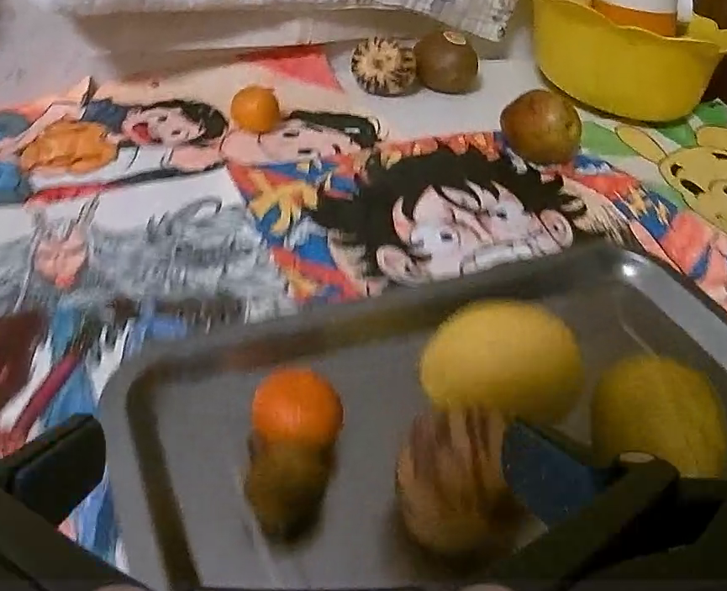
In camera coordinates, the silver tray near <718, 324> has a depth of 0.29 meters.
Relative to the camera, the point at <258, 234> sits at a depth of 0.33 meters.
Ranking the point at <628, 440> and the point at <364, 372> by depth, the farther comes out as the point at <364, 372>.
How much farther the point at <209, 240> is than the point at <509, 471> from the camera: 0.19 meters.
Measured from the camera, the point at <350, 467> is 0.23 meters away.
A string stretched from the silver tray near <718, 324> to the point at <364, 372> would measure 0.19 meters.
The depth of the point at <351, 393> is 0.26 meters.
